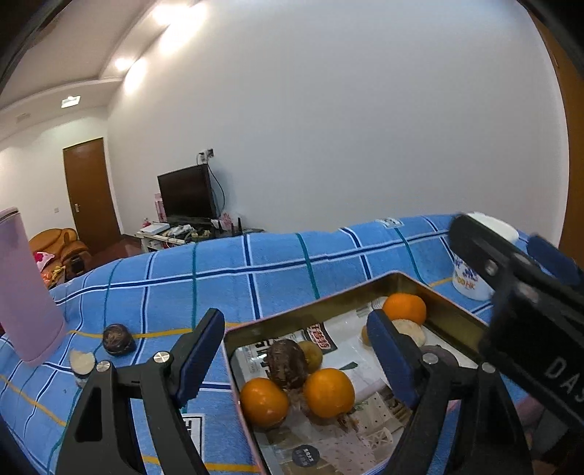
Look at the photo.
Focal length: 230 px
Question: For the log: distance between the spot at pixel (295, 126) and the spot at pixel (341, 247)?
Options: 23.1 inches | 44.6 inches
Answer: 44.6 inches

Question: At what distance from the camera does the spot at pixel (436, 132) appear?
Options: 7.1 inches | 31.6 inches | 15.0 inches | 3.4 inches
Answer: 31.6 inches

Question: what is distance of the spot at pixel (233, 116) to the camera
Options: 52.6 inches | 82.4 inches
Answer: 52.6 inches

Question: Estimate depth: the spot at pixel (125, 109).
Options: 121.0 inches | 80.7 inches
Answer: 80.7 inches

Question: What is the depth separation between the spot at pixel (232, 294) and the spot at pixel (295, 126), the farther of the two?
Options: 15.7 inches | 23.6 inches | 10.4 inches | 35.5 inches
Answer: 35.5 inches

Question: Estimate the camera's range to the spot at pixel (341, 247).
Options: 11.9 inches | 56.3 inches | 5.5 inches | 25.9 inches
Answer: 11.9 inches

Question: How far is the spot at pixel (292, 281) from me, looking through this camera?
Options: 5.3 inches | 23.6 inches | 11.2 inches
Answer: 11.2 inches

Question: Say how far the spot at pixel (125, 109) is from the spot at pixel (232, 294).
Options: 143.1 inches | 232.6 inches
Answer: 143.1 inches

